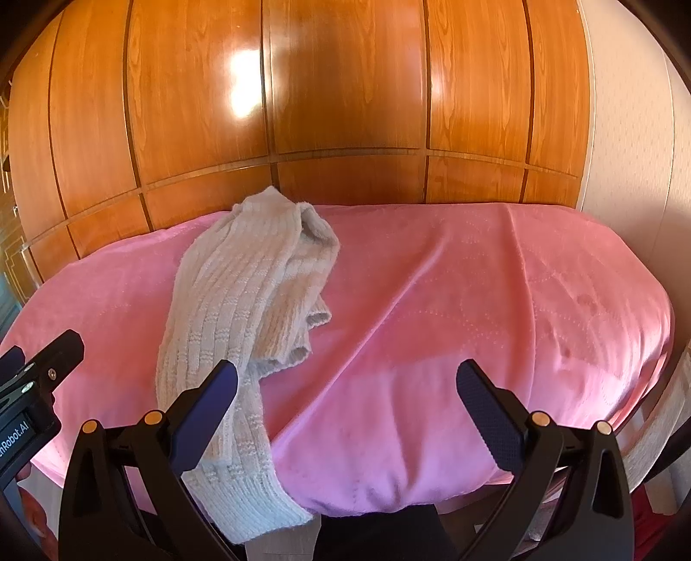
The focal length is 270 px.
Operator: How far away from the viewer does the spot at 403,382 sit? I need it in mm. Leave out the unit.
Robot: 270
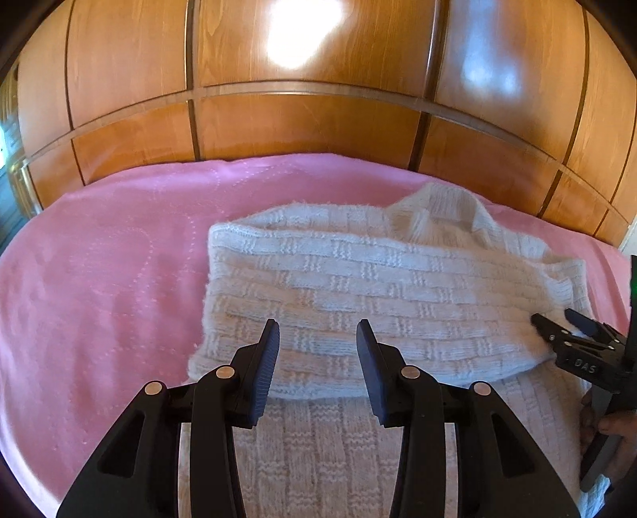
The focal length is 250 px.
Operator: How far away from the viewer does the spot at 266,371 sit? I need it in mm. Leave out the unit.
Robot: 90
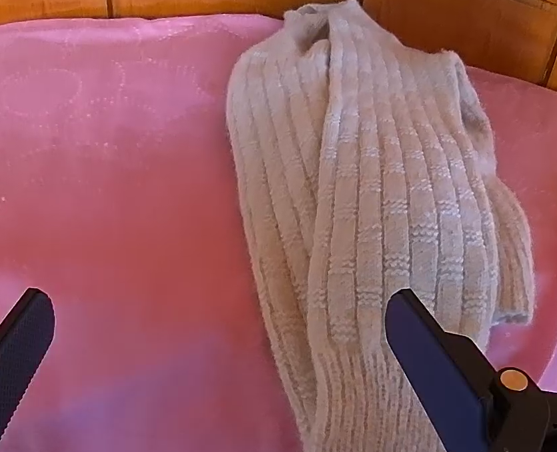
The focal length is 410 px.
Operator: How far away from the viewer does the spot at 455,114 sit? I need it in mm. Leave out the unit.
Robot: 361
